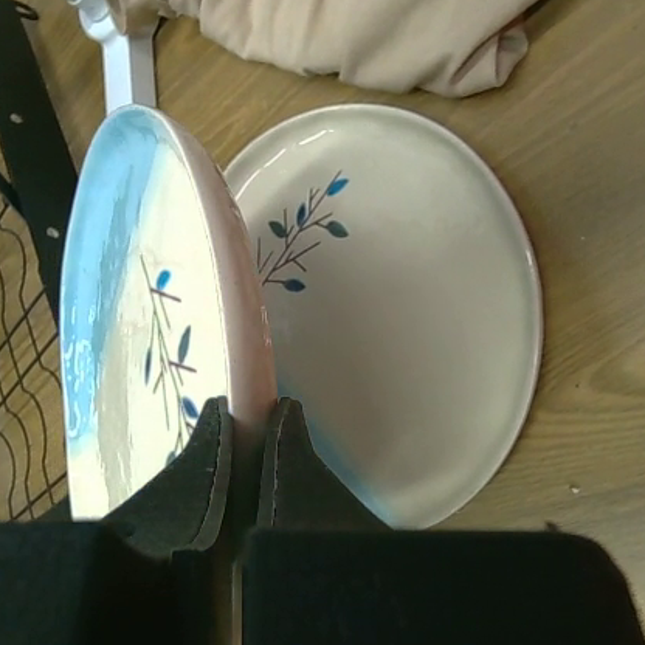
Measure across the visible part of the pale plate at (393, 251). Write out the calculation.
True size: about 18.2 cm
Edges: (352, 106), (453, 511)
Size in pixels = sqrt((453 - 352)^2 + (511 - 106)^2) = 417 px
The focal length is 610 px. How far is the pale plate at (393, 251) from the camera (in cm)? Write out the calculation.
Depth = focal length * true size / size in pixels = 610 * 18.2 / 417 = 26.6 cm
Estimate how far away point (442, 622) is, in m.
0.030
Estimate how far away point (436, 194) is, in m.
0.250
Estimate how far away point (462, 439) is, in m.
0.247
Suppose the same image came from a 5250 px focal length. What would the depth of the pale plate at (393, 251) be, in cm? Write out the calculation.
Depth = focal length * true size / size in pixels = 5250 * 18.2 / 417 = 229.1 cm
